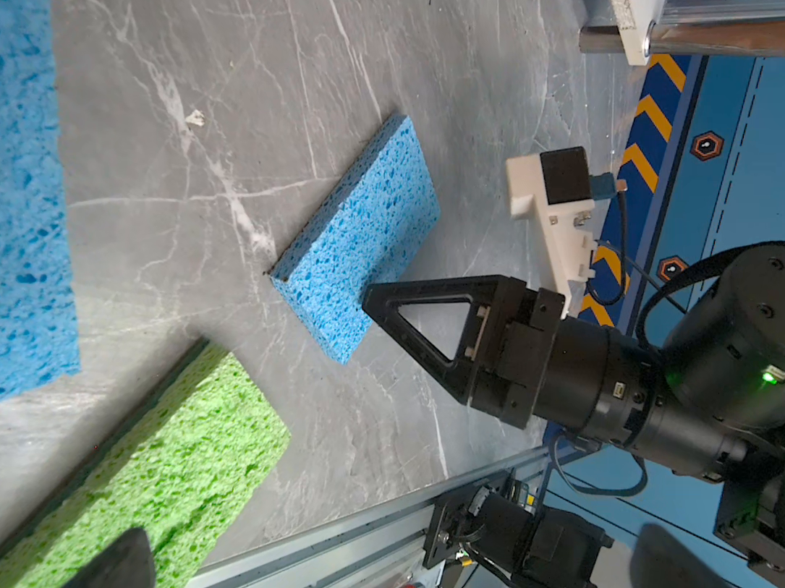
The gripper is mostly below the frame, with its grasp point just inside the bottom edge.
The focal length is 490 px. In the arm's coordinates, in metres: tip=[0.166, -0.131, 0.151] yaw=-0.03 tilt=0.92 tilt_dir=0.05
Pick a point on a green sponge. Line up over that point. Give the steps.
Green sponge: pixel (177, 471)
Going straight down, the gripper lands at: (66, 326)
Error right in the image ≈ 0.019 m
Error up in the image ≈ -0.067 m
Image right, in the arm's axes = (cos(yaw), sin(yaw)) = (cos(-0.03), sin(-0.03)) = (1.000, -0.030)
Image up, in the arm's axes = (-sin(yaw), cos(yaw)) = (0.030, 1.000)
Move = error right × image right + error up × image up = 0.019 × (1.000, -0.030) + (-0.067) × (0.030, 1.000) = (0.017, -0.068) m
New position = tip + move = (0.166, -0.131) + (0.017, -0.068) = (0.183, -0.199) m
Distance to move = √(0.017² + (-0.068)²) = 0.070 m
Already lined up (within 0.02 m)? 0.070 ≥ 0.02, so no
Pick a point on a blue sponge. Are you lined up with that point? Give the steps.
Blue sponge: pixel (356, 244)
Going straight down, the gripper lands at: (66, 326)
Error right in the image ≈ 0.138 m
Error up in the image ≈ -0.007 m (as if seen from straight overhead; perspective puts the point's pixel above the landing spot)
Image right, in the arm's axes = (cos(yaw), sin(yaw)) = (cos(-0.03), sin(-0.03)) = (1.000, -0.030)
Image up, in the arm's axes = (-sin(yaw), cos(yaw)) = (0.030, 1.000)
Move = error right × image right + error up × image up = 0.138 × (1.000, -0.030) + (-0.007) × (0.030, 1.000) = (0.138, -0.011) m
New position = tip + move = (0.166, -0.131) + (0.138, -0.011) = (0.304, -0.142) m
Distance to move = √(0.138² + (-0.011)²) = 0.138 m
Lined up (within 0.02 m)? 0.138 ≥ 0.02, so no
